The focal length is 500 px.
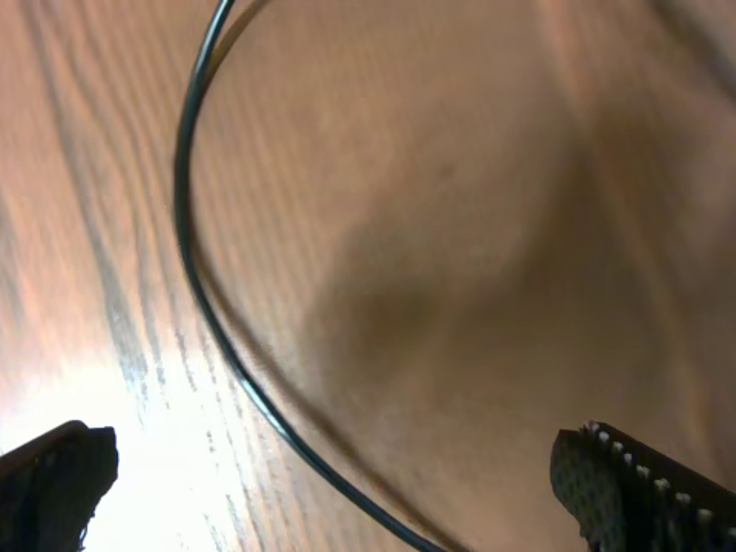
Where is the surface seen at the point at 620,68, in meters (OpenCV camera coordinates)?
(0.098, -0.081, 0.198)

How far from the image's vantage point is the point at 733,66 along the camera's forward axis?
20.1 cm

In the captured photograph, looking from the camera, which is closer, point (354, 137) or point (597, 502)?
point (597, 502)

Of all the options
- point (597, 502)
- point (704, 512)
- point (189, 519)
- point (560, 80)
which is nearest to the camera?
point (704, 512)

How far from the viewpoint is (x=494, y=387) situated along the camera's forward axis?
0.610 feet

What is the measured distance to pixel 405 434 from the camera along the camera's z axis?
0.600ft

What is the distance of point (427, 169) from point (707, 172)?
0.11 meters

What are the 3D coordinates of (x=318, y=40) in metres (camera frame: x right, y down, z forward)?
(-0.020, -0.091, 0.192)

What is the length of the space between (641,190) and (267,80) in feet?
0.49

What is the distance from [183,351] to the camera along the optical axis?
0.18 meters

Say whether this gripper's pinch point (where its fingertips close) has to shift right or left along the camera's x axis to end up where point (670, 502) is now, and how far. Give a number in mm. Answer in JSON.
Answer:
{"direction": "right", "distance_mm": 51}

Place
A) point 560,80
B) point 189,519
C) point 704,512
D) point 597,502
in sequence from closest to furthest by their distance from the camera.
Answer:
1. point 704,512
2. point 597,502
3. point 189,519
4. point 560,80

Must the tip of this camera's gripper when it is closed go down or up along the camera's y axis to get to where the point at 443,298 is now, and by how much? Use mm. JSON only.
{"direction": "up", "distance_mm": 26}

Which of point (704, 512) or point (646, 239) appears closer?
point (704, 512)

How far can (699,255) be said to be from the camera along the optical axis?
0.638ft

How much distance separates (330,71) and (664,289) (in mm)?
151

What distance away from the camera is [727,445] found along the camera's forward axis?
19.0 cm

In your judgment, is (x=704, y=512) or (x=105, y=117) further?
(x=105, y=117)

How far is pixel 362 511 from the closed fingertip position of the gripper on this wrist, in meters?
0.10

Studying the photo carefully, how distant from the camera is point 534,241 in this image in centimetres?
19.1

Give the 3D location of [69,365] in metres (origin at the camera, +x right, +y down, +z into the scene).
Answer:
(-0.111, 0.033, 0.177)

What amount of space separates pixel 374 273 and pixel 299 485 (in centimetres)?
8.2

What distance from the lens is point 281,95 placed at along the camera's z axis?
0.19 m

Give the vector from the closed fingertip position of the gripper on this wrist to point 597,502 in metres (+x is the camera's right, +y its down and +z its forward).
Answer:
(0.049, 0.008, -0.001)

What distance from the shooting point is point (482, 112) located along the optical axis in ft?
0.64

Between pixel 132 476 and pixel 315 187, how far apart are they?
0.12 metres
